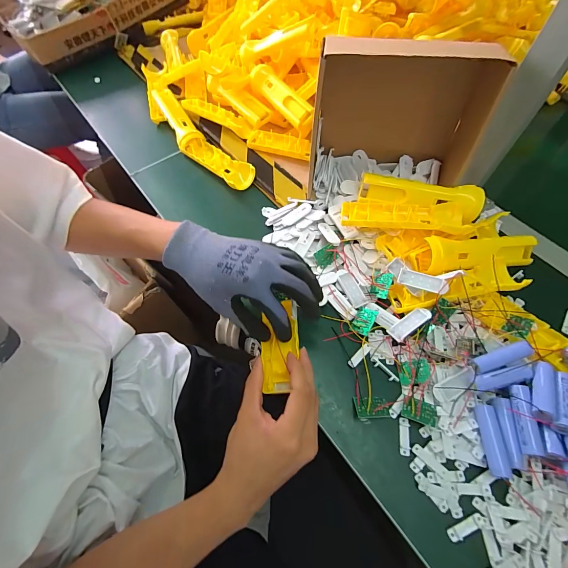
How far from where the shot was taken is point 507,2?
62.3 cm

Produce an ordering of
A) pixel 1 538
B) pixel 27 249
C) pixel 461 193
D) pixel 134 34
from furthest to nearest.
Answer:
pixel 134 34, pixel 461 193, pixel 27 249, pixel 1 538

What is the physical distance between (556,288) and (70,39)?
1064mm

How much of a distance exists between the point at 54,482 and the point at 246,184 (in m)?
0.458

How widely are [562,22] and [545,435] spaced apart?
40.9 centimetres

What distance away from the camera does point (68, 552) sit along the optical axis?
0.326 m

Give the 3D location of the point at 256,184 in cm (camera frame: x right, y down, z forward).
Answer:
(-4.8, -17.1, 50.8)

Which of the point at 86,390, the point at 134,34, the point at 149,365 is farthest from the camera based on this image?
the point at 134,34

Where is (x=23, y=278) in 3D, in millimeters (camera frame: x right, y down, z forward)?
(-282, -6, 321)

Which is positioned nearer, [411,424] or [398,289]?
[411,424]

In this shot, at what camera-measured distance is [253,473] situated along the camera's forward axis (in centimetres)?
26.3

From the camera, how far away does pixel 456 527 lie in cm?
28.1

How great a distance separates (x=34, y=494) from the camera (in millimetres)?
288

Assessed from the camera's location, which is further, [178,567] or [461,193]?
[461,193]

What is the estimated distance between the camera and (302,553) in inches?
16.33

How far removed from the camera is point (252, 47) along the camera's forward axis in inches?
22.58

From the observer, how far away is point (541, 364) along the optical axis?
0.320 meters

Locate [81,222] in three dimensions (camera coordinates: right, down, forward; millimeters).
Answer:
(-235, -72, 344)

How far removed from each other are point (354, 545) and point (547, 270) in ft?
1.537

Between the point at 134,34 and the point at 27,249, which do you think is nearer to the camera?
the point at 27,249

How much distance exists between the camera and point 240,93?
55.8 cm

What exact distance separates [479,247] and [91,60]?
93.1 cm

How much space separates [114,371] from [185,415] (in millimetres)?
122
